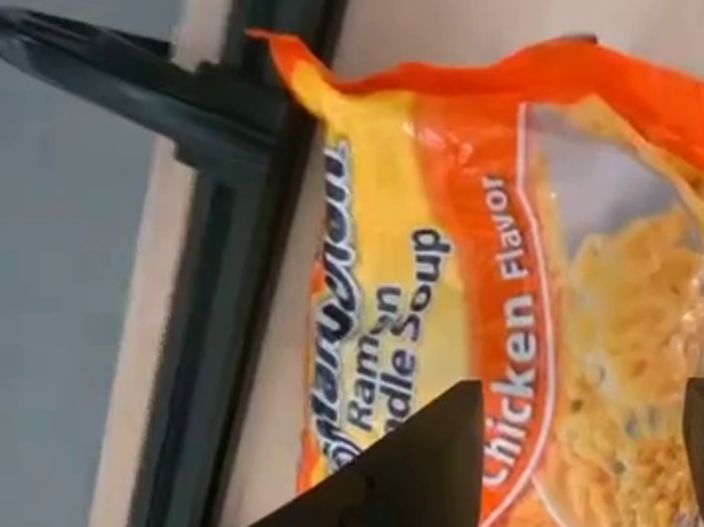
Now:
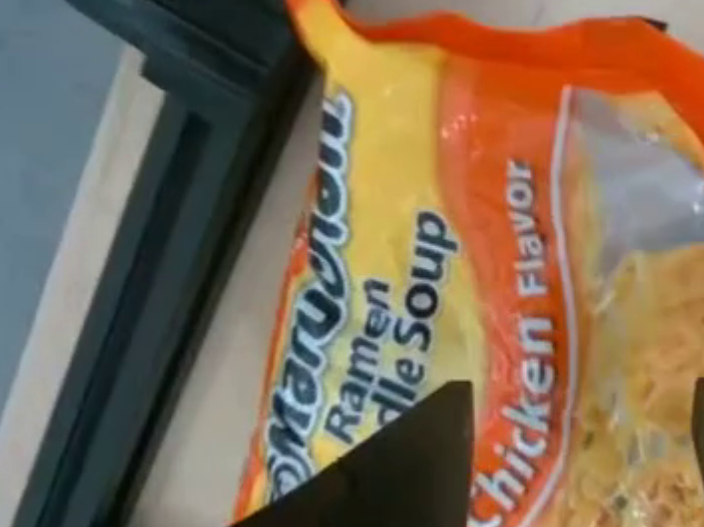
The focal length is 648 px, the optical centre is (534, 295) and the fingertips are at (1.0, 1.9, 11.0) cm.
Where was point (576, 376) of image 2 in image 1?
[558, 346]
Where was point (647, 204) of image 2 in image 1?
[600, 192]
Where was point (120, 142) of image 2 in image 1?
[164, 217]
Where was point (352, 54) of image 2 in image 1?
[341, 108]
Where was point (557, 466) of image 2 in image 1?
[546, 422]
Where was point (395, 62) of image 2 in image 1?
[377, 110]
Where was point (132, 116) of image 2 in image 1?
[171, 194]
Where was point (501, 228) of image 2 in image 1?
[486, 229]
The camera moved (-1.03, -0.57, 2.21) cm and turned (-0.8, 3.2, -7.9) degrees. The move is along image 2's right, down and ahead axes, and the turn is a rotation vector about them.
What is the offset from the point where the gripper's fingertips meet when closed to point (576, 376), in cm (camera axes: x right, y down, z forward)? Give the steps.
In image 1: (558, 346)
Lens distortion: small
With the camera's turn undone = (558, 346) rotated by (0.8, -3.2, 7.9) degrees = (515, 337)
Shift in x = 515 - 576 = -61 px
Pixels from centre = 515 - 534 = -19 px
Depth = (focal length * move right - pixels from centre * move ahead) / shift = (648 * (-1.03) - (-19) * 2.21) / (-61) = (-667.44 - (-41.99)) / (-61) = -625.45 / (-61) = 10.3 cm
Right of the camera = (x - centre x) * depth / focal length = (576 - 534) * 10.3 / 648 = 0.7 cm
Down from the camera = (y - centre y) * depth / focal length = (376 - 295) * 10.3 / 648 = 1.3 cm
From the fingertips = (right, down, depth) - fingertips = (0.7, 1.3, 10.3) - (1.0, 1.9, 11.0) = (-0.3, -0.6, -0.7) cm
Between the fingers? yes
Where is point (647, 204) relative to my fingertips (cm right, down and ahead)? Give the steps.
In image 1: (600, 192)
Lens distortion: small
With the camera's turn undone = (600, 192) rotated by (0.8, -3.2, 7.9) degrees = (578, 191)
Shift in x = 578 - 647 = -69 px
Pixels from centre = 578 - 534 = 44 px
Depth = (focal length * move right - pixels from centre * move ahead) / shift = (648 * (-1.03) - 44 * 2.21) / (-69) = (-667.44 - 97.24) / (-69) = -764.68 / (-69) = 11.1 cm
Right of the camera = (x - centre x) * depth / focal length = (647 - 534) * 11.1 / 648 = 1.9 cm
Down from the camera = (y - centre y) * depth / focal length = (204 - 295) * 11.1 / 648 = -1.6 cm
From the fingertips = (right, down, depth) - fingertips = (1.9, -1.6, 11.1) - (1.0, 1.9, 11.0) = (0.9, -3.5, 0.1) cm
Between the fingers? no
